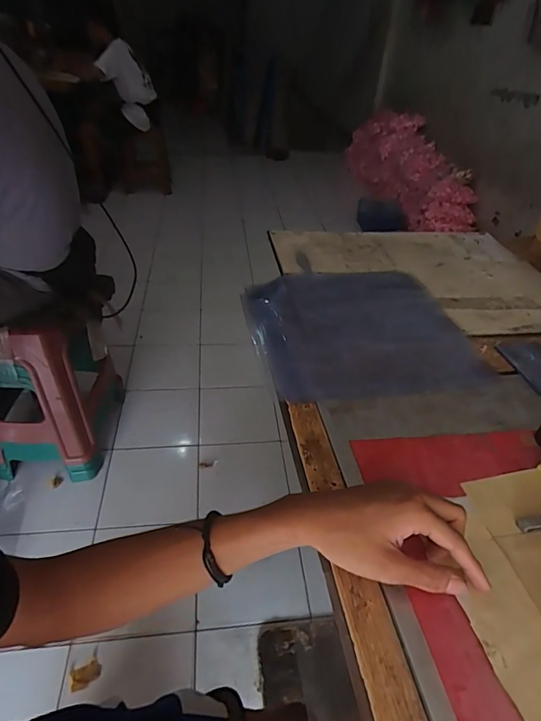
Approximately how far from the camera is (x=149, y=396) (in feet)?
5.41

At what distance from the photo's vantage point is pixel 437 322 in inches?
23.66

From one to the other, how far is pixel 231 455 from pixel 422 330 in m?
1.05

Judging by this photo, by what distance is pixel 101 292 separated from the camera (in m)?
1.23

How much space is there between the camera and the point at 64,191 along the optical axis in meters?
1.01

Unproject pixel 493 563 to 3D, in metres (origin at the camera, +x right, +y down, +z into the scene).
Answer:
(0.179, 0.163, 0.340)

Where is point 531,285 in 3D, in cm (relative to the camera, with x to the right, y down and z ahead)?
(44.0, -12.7, 71.4)

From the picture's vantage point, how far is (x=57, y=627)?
345 mm

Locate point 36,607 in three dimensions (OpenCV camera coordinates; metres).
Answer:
(-0.186, 0.196, 0.335)

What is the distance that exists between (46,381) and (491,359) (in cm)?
106.8

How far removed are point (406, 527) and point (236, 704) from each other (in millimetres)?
422

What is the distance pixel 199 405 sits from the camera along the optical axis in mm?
1630

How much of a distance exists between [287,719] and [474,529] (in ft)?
1.39

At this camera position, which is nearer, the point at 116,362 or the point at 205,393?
the point at 205,393

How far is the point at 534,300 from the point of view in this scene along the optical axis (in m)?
0.68

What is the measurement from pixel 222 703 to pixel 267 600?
0.61m

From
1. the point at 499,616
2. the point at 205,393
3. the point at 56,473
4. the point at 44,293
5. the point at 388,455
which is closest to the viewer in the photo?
the point at 499,616

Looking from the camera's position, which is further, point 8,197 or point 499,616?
point 8,197

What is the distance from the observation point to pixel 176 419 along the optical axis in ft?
5.17

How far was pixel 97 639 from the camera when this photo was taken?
102.2 centimetres

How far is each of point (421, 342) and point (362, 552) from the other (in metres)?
0.33

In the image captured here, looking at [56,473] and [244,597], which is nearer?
[244,597]

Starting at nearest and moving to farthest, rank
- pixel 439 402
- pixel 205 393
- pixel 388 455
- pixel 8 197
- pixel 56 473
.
pixel 388 455 < pixel 439 402 < pixel 8 197 < pixel 56 473 < pixel 205 393
